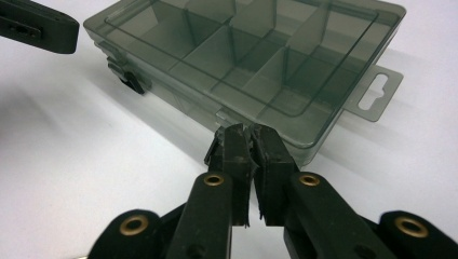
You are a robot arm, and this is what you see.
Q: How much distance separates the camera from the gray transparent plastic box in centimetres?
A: 16.2cm
